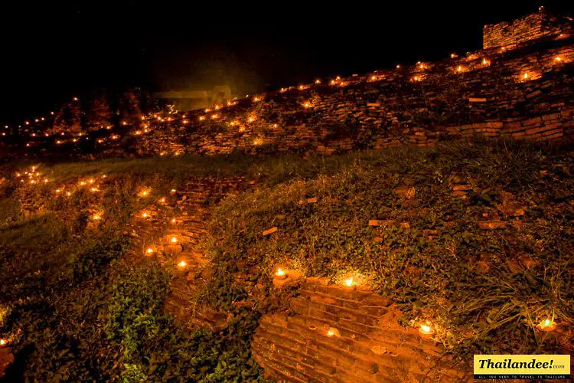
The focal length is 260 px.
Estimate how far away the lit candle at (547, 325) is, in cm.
248.8
